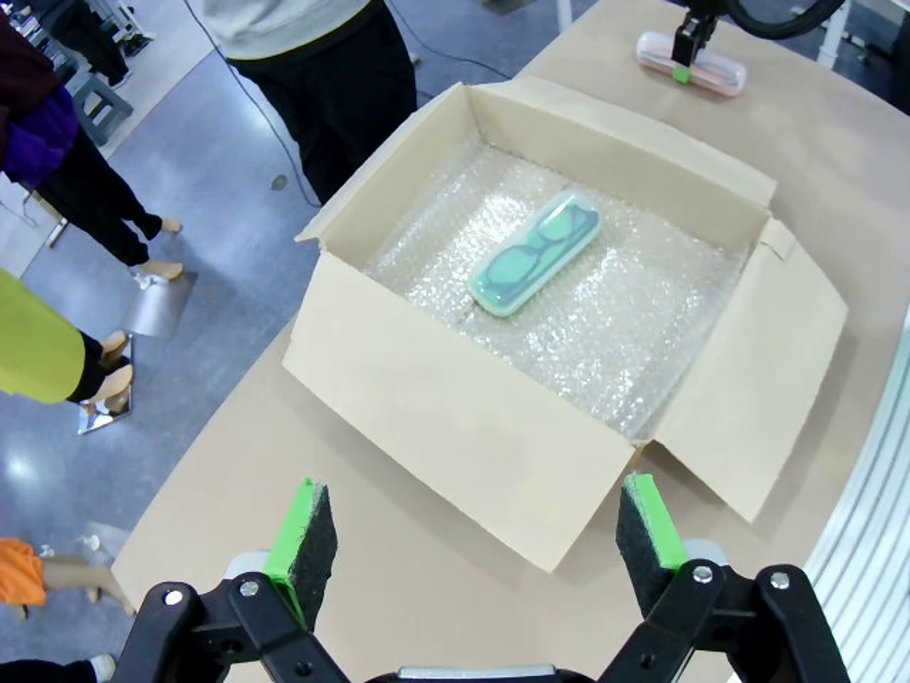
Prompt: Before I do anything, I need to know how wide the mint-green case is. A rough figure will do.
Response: About 6 cm

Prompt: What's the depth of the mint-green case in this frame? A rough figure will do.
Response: About 52 cm

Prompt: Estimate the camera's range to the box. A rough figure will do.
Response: About 41 cm

